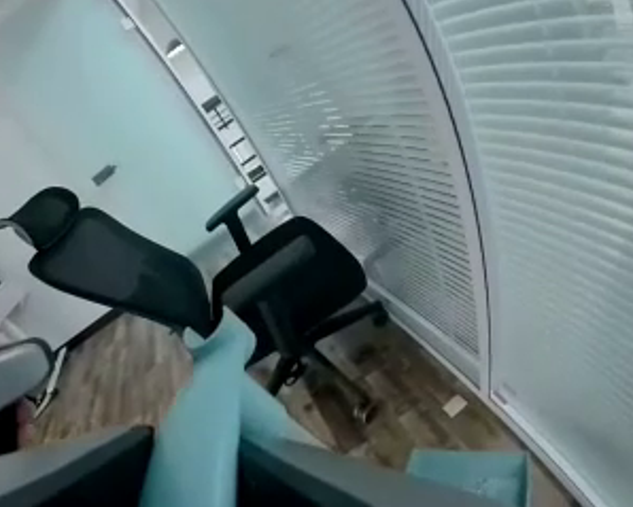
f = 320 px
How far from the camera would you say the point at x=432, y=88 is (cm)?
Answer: about 49 cm
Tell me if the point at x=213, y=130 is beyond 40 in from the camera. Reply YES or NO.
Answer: YES
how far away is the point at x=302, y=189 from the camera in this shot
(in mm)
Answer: about 1338 mm
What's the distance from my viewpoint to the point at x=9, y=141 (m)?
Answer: about 1.50 m
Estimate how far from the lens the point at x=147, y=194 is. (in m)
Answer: about 2.11 m
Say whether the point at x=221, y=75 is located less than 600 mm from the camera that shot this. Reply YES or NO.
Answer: NO
